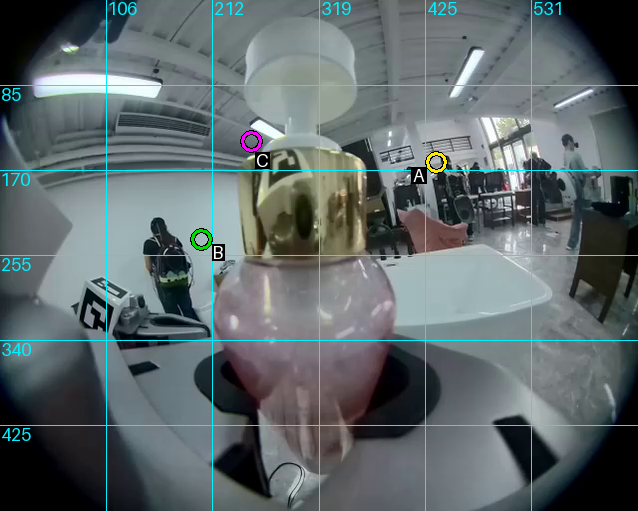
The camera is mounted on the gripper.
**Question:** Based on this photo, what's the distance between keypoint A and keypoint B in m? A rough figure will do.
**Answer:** About 9.2 meters.

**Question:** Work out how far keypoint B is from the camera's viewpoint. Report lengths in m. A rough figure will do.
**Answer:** About 2.2 meters.

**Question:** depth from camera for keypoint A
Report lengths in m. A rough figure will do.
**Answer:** About 5.5 meters.

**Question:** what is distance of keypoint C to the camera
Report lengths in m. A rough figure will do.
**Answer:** About 2.4 meters.

